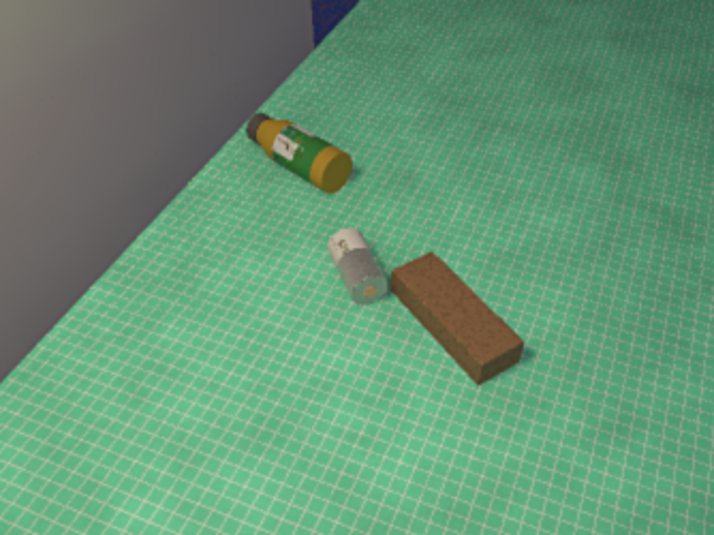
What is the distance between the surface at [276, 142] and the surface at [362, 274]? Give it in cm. 19.4 cm
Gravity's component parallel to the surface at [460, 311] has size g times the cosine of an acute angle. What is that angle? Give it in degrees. 90°
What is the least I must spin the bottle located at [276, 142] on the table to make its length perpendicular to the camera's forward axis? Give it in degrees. 43°
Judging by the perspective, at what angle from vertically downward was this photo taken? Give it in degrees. 45°
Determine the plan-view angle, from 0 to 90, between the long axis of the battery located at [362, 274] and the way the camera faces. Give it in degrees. 19°
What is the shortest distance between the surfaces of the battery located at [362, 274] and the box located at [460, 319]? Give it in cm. 0.5 cm
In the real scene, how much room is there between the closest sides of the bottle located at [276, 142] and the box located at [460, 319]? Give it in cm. 13.3 cm
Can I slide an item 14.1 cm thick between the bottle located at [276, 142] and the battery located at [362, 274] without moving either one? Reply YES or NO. NO
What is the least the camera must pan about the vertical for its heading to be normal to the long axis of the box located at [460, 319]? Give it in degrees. 58°
